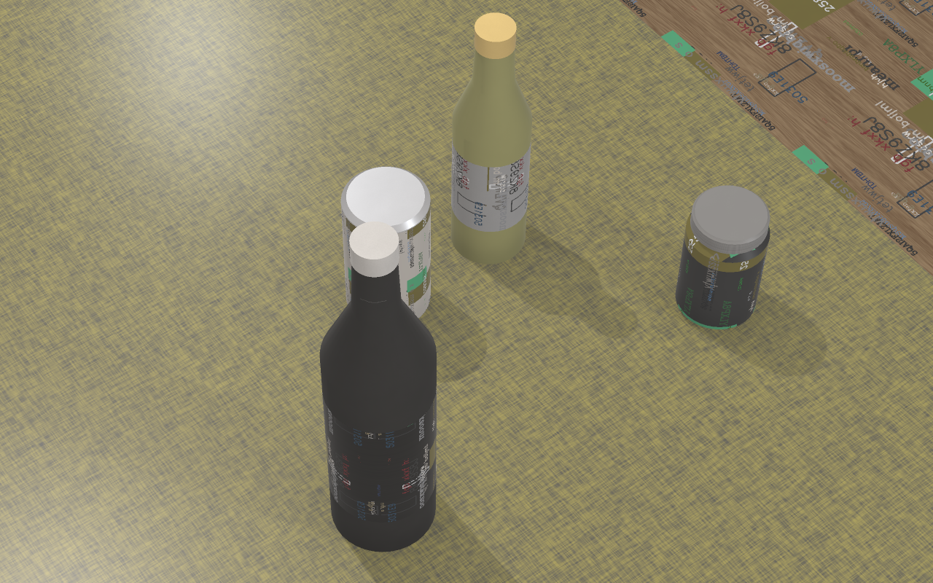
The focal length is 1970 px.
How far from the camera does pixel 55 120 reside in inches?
65.37

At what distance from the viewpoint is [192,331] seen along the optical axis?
152.5cm

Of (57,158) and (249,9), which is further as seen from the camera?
(249,9)

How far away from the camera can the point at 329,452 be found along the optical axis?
52.96 inches

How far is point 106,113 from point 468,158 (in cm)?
36.0

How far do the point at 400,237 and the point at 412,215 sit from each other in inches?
0.72

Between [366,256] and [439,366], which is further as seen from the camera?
[439,366]

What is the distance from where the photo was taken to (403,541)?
1.400 m

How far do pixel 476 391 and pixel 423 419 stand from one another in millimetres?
197

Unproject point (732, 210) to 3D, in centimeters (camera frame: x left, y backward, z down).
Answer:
(-19.7, -146.7, -6.0)

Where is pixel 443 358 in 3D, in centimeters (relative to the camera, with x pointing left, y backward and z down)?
(1.8, -151.2, 5.2)

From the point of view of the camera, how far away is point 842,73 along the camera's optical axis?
3026mm

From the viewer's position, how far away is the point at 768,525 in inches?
56.06

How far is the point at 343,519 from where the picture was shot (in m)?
1.392

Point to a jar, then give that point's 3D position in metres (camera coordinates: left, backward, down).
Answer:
[723, 257], at (-0.190, -1.462, -0.025)

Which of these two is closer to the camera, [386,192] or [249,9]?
[386,192]

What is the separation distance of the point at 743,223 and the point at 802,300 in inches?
4.89

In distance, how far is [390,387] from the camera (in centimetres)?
125.6
